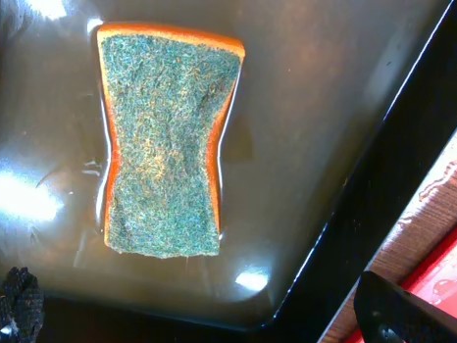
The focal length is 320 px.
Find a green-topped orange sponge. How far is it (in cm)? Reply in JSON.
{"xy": [163, 137], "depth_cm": 12.0}
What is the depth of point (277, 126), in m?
0.150
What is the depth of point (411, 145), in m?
0.133
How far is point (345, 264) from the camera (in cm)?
15.2
